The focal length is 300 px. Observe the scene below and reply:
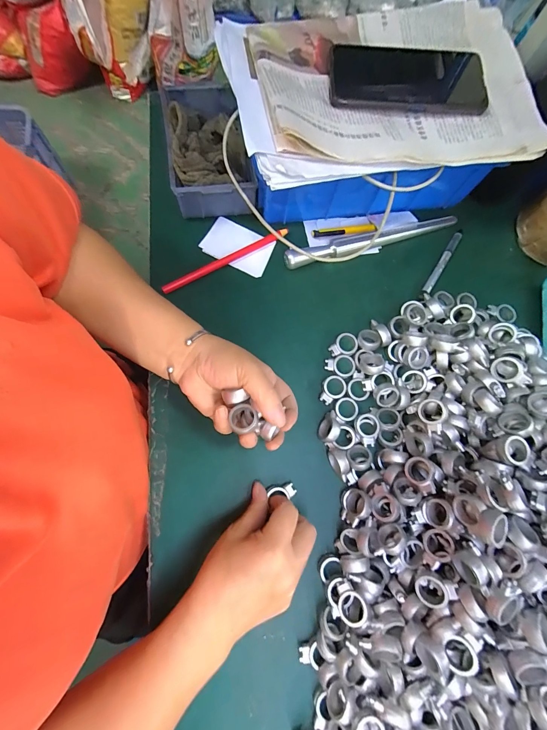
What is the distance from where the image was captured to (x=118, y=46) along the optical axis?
4.324 ft

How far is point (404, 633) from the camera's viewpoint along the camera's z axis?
25.9cm

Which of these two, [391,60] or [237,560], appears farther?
[391,60]

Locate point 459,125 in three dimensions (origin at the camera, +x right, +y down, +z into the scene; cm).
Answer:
(19.1, -24.5, 30.8)

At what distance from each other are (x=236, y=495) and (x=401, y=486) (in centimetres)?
17.0

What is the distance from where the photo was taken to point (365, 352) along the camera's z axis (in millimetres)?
349

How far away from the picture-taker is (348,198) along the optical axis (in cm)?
36.4

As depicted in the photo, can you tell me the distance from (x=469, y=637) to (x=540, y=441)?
176mm

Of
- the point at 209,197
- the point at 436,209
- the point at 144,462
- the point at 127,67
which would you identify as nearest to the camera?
the point at 144,462

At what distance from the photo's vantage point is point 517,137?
0.30m

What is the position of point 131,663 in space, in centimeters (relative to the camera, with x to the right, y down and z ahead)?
(-10.7, 22.4, 22.6)

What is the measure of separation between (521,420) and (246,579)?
28.7 centimetres

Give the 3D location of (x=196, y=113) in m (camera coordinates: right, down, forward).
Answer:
(-0.096, -0.312, 0.374)

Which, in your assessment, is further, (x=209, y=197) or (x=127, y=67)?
(x=127, y=67)

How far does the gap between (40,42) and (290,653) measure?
2256 millimetres

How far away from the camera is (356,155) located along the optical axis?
28.7 centimetres

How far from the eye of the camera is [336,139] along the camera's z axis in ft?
0.94

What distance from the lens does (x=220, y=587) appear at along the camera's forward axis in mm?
229

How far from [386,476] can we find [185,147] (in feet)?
1.35

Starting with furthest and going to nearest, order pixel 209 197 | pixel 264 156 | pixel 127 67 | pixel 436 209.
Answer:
pixel 127 67, pixel 436 209, pixel 209 197, pixel 264 156

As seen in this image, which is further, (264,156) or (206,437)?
(206,437)

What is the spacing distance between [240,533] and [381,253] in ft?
1.18

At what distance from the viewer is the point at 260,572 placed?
0.23 meters
